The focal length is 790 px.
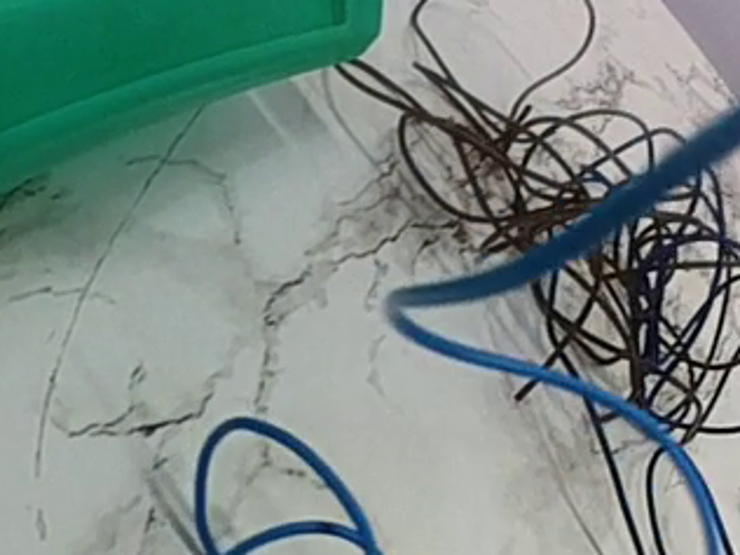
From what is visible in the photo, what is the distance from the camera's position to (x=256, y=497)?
0.136m

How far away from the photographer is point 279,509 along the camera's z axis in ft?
0.450

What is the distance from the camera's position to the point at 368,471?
15.3 centimetres

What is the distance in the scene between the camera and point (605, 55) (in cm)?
35.3

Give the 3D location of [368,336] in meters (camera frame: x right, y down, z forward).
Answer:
(0.000, 0.013, 0.171)

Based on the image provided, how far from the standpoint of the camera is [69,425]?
121 mm

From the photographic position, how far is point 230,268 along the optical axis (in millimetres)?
158

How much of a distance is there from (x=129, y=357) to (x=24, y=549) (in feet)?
0.131

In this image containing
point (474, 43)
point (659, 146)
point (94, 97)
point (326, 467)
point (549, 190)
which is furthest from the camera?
point (659, 146)

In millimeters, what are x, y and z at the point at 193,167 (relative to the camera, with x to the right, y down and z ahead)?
(-37, -24, 165)

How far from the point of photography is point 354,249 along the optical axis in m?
0.182

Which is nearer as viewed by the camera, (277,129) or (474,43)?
(277,129)

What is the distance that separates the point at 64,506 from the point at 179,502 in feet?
0.066

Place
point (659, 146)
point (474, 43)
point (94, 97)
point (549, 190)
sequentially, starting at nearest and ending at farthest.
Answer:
point (94, 97)
point (549, 190)
point (474, 43)
point (659, 146)

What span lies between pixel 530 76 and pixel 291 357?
0.582ft

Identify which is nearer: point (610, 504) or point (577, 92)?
point (610, 504)

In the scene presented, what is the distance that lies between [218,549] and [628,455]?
0.130 m

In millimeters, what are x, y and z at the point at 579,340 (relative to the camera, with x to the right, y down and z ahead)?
(59, 17, 216)

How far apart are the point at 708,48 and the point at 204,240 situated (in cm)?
48.6

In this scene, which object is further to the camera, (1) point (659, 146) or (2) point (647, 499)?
(1) point (659, 146)

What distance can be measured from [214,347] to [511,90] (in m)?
0.168

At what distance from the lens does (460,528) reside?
0.161m

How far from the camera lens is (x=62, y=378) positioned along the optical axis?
0.124 m
